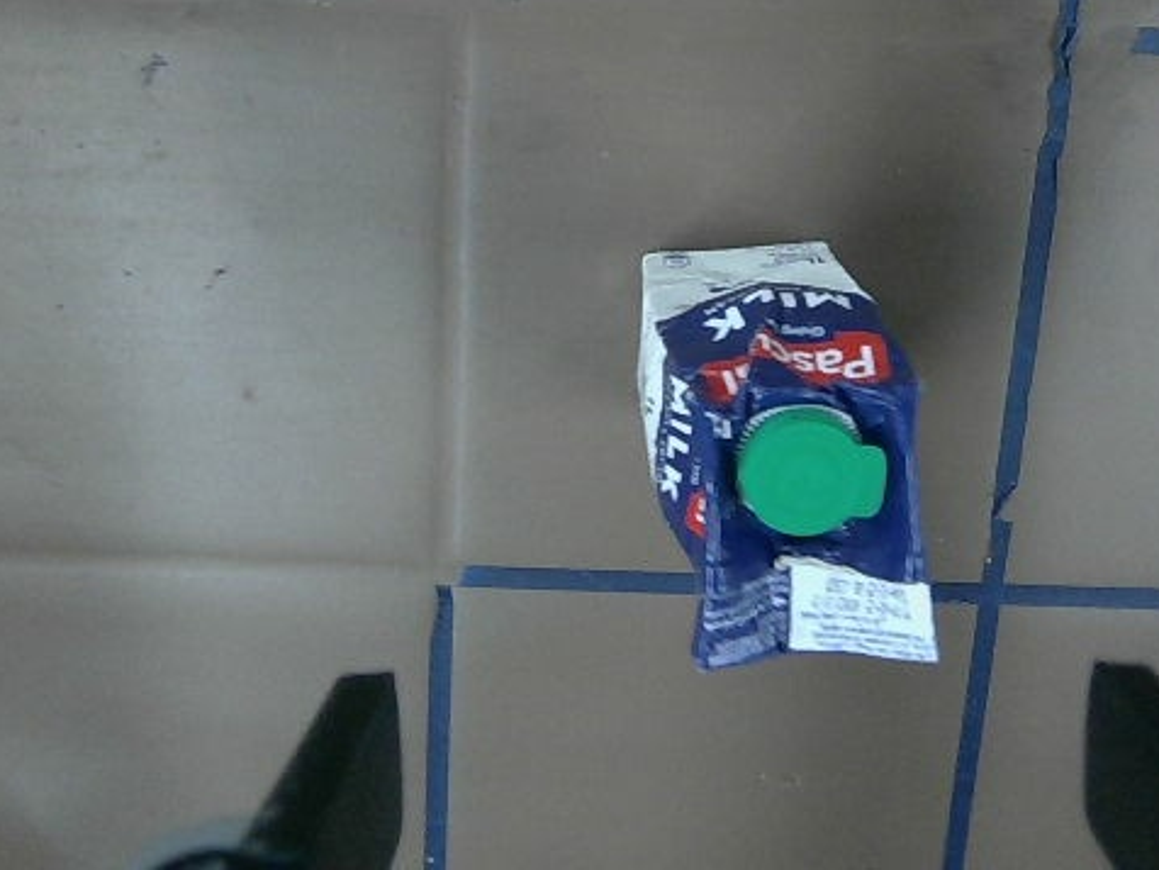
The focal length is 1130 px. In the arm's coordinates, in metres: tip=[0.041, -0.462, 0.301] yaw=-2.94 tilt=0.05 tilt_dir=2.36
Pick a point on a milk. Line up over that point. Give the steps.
Milk: at (794, 459)
Where the gripper would land: (687, 440)
Offset right in the image ≈ 0.026 m
Offset up in the image ≈ -0.003 m
Image right, in the arm's axes = (cos(yaw), sin(yaw)) = (cos(-2.94), sin(-2.94)) = (-0.980, -0.200)
Image up, in the arm's axes = (-sin(yaw), cos(yaw)) = (0.200, -0.980)
Move = offset right × image right + offset up × image up = 0.026 × (-0.980, -0.200) + (-0.003) × (0.200, -0.980) = (-0.026, -0.002) m
Target = tip + move = (0.041, -0.462) + (-0.026, -0.002) = (0.015, -0.464) m
Distance to move = √((-0.026)² + (-0.002)²) = 0.026 m
Lined up before the move (within 0.02 m)? 0.026 ≥ 0.02, so no
